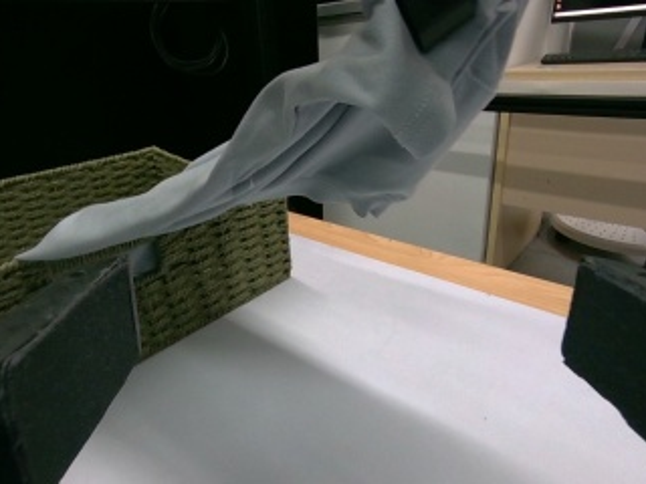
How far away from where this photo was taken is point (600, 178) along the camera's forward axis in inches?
48.61

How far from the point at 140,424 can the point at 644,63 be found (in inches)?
58.96

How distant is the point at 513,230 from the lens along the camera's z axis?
1.62m

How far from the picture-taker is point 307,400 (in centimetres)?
31.5

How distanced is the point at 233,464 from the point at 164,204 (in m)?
0.16

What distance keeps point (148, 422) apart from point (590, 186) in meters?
1.33

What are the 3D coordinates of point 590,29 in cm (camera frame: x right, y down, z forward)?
(101.4, -80.9, 168.2)

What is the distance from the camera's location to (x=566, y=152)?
126.2 centimetres

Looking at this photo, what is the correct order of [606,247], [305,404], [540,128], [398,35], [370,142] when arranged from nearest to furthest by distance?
[398,35], [370,142], [305,404], [540,128], [606,247]

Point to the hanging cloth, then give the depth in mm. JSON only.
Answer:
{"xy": [338, 122], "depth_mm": 204}

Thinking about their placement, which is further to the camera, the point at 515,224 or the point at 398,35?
the point at 515,224

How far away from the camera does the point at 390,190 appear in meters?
0.24

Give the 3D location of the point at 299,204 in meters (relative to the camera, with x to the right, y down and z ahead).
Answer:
(-0.086, -0.137, 1.611)

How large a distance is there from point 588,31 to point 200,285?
1.91 meters

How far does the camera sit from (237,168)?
215 millimetres

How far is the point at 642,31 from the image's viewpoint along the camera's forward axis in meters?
1.54

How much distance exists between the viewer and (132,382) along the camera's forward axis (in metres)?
0.34

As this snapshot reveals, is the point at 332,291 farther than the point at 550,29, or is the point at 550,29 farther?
the point at 550,29
